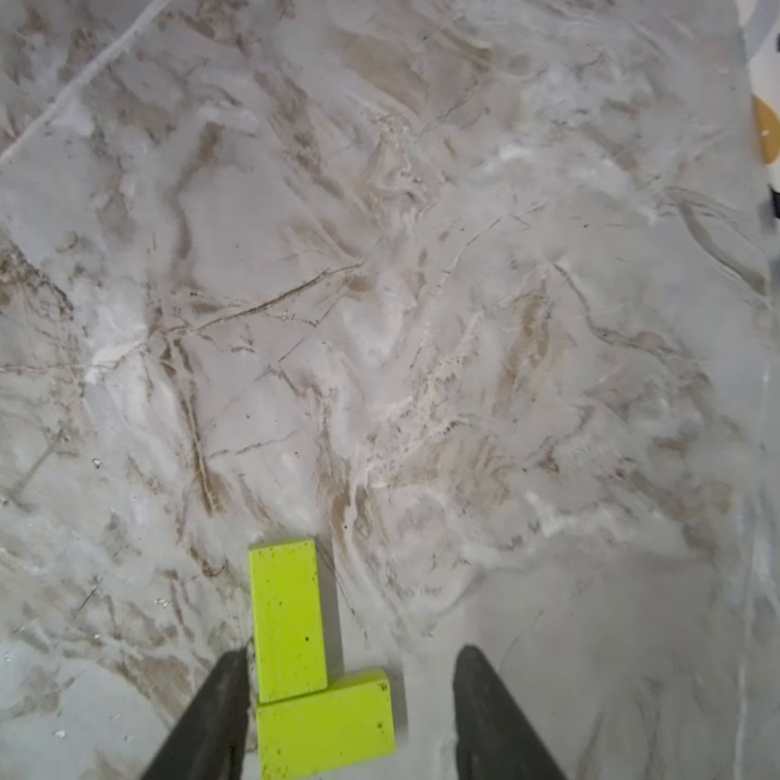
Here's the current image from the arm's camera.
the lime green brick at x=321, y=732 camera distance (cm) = 22.0
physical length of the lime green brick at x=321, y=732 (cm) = 5.8
